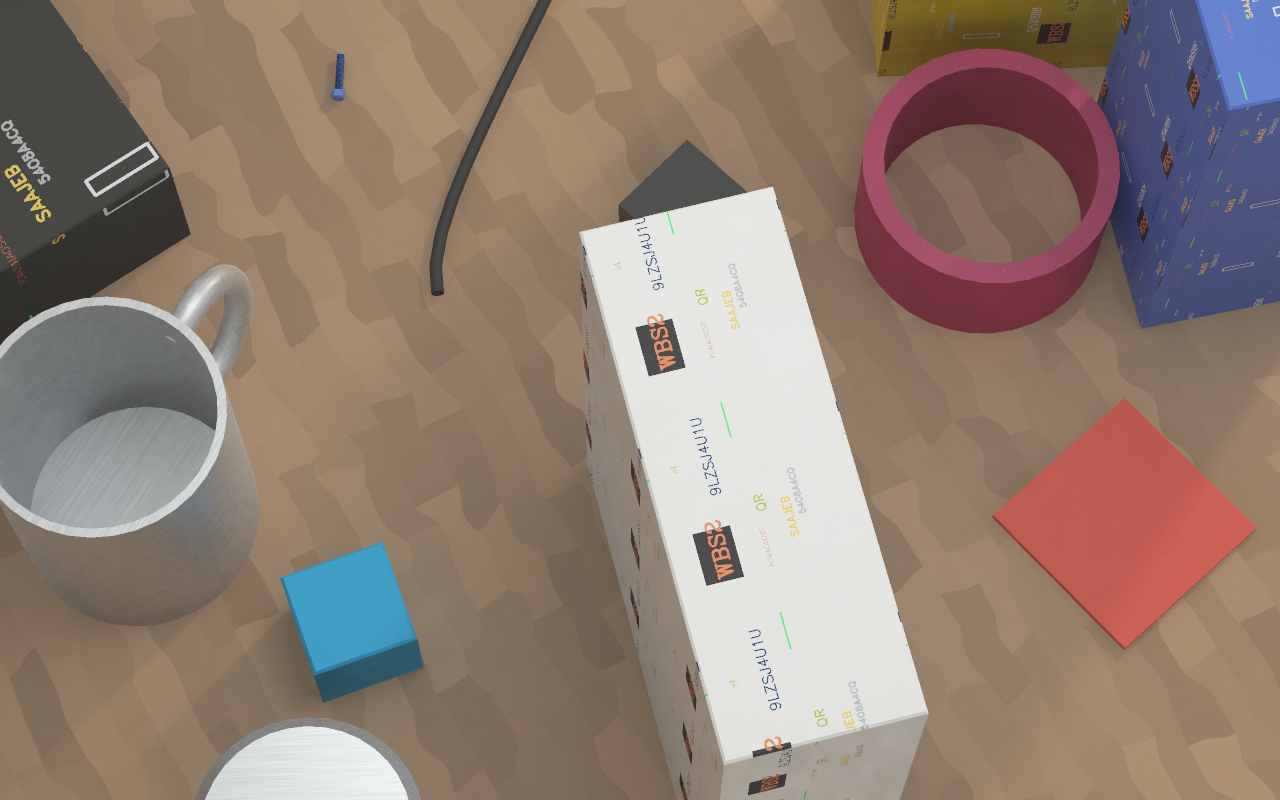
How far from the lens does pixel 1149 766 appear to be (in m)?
1.134

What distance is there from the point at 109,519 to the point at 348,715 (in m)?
0.111

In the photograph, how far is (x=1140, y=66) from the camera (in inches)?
43.85

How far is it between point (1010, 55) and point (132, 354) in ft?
1.080

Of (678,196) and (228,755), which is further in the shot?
(678,196)

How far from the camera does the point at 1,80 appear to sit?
1.156 m

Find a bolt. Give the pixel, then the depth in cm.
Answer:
(338, 89), 121.7 cm

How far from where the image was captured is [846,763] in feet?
3.131

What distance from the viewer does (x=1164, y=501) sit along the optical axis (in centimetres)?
116.4

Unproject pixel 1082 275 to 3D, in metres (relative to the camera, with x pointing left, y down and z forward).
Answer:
(-0.160, -0.045, 1.182)

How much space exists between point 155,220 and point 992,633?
33.2cm

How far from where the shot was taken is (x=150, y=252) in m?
1.192

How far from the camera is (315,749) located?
1022 mm

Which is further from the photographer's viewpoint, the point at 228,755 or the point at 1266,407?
the point at 1266,407

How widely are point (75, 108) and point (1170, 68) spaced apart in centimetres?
38.0

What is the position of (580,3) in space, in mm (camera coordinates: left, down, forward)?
(22, -149, 1235)

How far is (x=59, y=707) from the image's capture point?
44.86 inches

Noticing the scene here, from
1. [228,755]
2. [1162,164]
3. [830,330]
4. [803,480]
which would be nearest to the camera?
[803,480]
